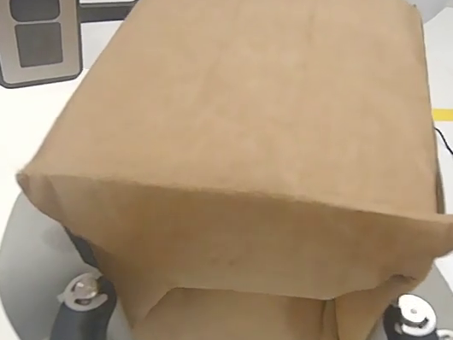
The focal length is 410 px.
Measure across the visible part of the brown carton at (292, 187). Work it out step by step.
Physical size ≈ 9.3 cm
Opposite edges: (114, 36), (410, 287)
Apparent size = √((410 - 114)² + (287 - 36)²) = 388 px
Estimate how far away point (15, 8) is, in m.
0.138
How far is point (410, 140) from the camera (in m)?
0.084
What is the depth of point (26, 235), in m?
0.096
